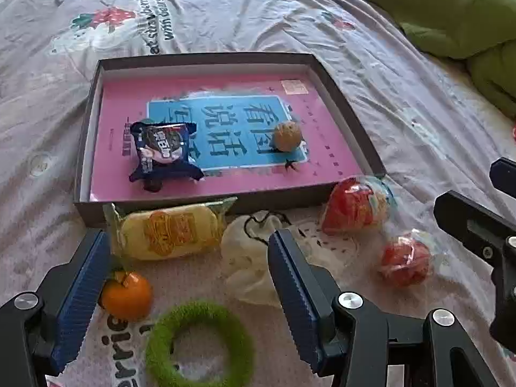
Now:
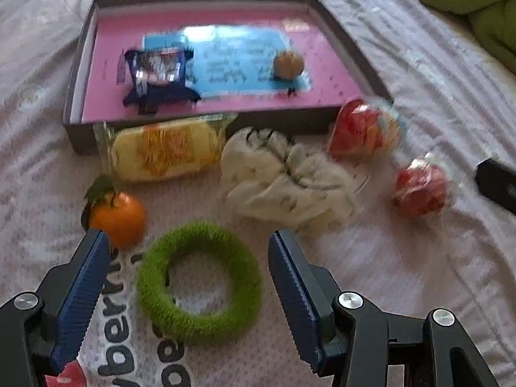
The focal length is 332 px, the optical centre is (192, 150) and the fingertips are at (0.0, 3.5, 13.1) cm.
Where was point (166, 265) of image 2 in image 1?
[171, 338]
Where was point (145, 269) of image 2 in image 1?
[152, 341]
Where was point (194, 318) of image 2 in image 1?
[195, 382]
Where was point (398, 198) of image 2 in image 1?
[383, 272]
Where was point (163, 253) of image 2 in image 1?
[168, 326]
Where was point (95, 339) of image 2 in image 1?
out of view
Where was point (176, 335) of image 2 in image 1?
out of view
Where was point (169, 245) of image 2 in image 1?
[174, 320]
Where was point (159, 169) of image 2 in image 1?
[165, 249]
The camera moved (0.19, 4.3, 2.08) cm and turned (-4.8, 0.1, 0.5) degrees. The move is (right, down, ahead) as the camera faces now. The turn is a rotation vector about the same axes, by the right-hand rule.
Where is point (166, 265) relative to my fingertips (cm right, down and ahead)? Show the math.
Same point in image 1: (171, 338)
Lens distortion: too large to triangulate
Estimated depth ≈ 19.3 cm
Right of the camera ≈ -1.6 cm
Down from the camera ≈ 7.0 cm
Offset = (right, down, depth) - fingertips = (-1.6, 7.0, 19.3) - (0.0, 3.5, 13.1) = (-1.6, 3.5, 6.2) cm
Between the fingers? no
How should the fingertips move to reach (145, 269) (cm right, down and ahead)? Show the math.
Same point in image 1: (152, 341)
Lens distortion: too large to triangulate
Estimated depth ≈ 18.6 cm
Right of the camera ≈ -2.8 cm
Down from the camera ≈ 7.1 cm
Offset = (right, down, depth) - fingertips = (-2.8, 7.1, 18.6) - (0.0, 3.5, 13.1) = (-2.8, 3.6, 5.5) cm
Between the fingers? no
